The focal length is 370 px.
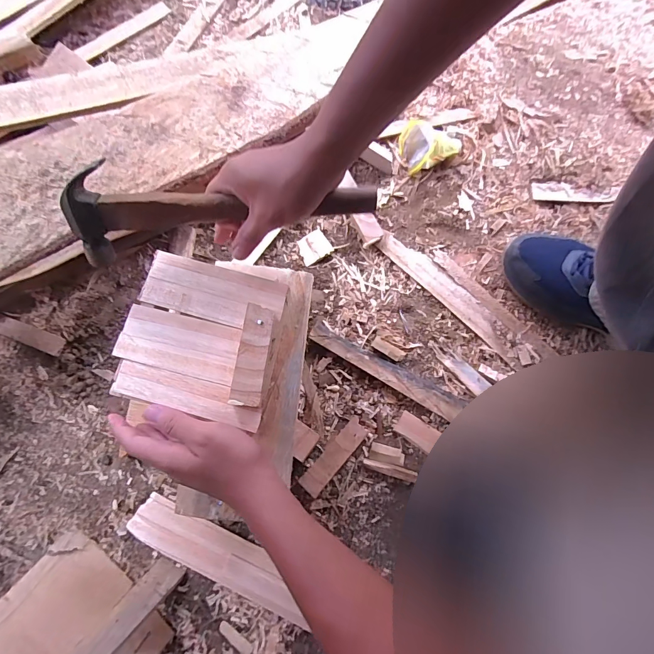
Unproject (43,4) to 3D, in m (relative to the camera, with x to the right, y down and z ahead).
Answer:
(-0.424, -0.483, 0.546)

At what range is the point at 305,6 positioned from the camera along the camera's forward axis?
637mm

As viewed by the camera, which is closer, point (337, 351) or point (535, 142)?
point (337, 351)

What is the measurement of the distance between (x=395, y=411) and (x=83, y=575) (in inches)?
16.91

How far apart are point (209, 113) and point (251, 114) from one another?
0.06 metres

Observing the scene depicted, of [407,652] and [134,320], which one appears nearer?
[407,652]

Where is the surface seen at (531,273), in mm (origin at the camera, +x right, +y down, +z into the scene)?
(282, -74, 505)

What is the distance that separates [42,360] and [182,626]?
15.51 inches

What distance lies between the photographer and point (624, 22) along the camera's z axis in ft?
2.15

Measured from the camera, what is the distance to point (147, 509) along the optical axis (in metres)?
0.47

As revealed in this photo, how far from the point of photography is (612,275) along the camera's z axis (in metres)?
0.38

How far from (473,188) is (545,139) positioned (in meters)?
0.14

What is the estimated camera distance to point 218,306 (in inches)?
15.00

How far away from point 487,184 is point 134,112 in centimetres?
51.5

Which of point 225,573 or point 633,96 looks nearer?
point 225,573

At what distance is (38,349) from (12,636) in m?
0.33

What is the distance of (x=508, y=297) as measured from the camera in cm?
54.0

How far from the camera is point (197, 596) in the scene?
1.498ft

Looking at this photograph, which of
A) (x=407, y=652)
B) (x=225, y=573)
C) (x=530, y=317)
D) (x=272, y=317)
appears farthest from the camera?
(x=530, y=317)

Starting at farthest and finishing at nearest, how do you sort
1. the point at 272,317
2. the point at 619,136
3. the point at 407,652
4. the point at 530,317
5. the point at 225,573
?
the point at 619,136 → the point at 530,317 → the point at 225,573 → the point at 272,317 → the point at 407,652

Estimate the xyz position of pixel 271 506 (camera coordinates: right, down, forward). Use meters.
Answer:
(-0.044, 0.142, 0.288)

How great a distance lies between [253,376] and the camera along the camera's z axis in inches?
13.76

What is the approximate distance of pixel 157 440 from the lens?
0.32 m
